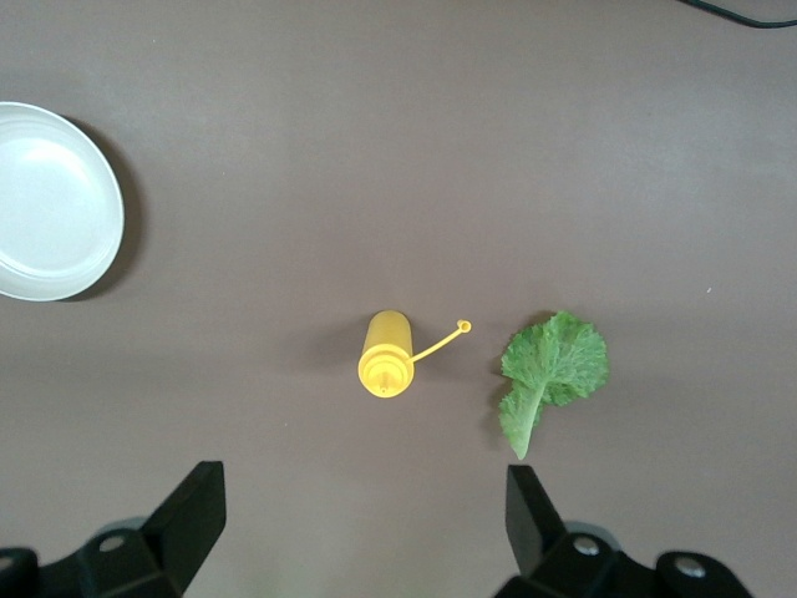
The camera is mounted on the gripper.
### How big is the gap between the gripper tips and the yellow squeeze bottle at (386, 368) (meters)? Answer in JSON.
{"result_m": 0.234}

